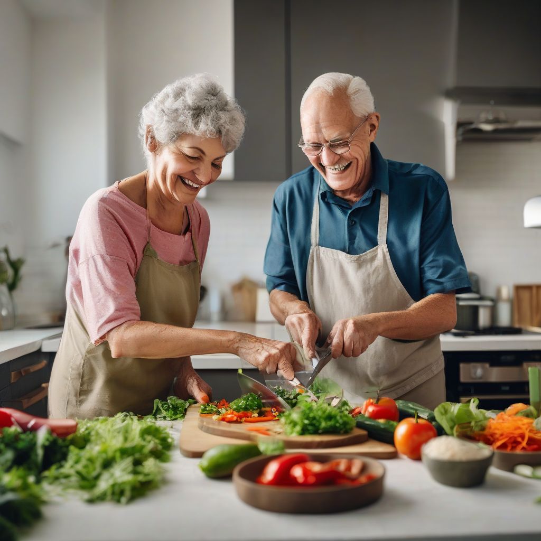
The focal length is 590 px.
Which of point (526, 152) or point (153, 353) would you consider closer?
point (153, 353)

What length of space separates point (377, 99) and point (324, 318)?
1851 mm

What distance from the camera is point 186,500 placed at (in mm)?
1055

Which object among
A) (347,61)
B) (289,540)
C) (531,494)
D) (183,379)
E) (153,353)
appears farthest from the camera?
(347,61)

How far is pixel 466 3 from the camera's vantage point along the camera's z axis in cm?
343

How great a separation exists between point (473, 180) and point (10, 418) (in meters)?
3.41

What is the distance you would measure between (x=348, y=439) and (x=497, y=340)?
2.05 metres

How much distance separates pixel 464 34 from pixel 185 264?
7.97ft

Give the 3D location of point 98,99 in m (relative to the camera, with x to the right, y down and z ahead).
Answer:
(-1.03, -1.02, 3.51)

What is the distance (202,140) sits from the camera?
1762 millimetres

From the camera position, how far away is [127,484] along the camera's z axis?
1039 mm

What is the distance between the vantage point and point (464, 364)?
309 centimetres

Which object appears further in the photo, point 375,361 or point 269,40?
point 269,40

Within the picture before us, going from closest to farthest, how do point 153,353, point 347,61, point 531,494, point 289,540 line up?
point 289,540 < point 531,494 < point 153,353 < point 347,61

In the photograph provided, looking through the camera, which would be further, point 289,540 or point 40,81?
point 40,81

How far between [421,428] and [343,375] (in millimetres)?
784

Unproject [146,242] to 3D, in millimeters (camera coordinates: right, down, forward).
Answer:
(-387, -87, 1841)

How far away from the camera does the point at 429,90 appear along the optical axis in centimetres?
348

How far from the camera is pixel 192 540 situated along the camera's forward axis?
898mm

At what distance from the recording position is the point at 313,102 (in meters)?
1.92

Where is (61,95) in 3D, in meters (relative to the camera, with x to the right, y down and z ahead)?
(-1.26, -1.06, 3.56)

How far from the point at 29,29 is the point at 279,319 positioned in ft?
8.64

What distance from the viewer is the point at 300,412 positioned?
1384 millimetres
